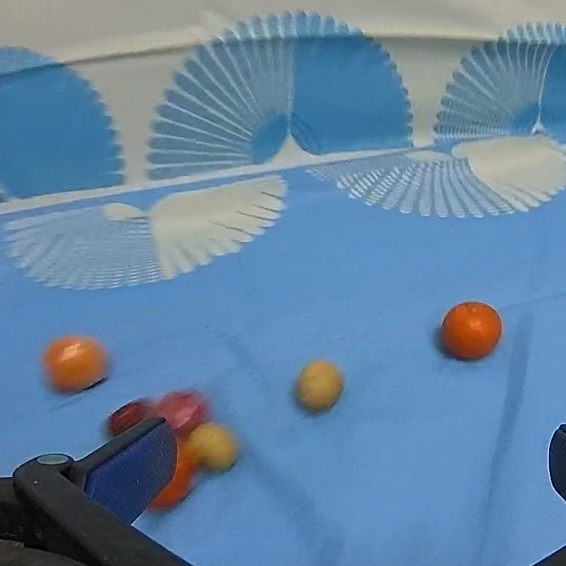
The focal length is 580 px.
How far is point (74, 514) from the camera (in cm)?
7.1
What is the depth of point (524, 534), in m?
0.239
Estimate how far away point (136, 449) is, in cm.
10.9
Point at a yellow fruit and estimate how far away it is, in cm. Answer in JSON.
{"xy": [319, 384], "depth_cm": 31.0}
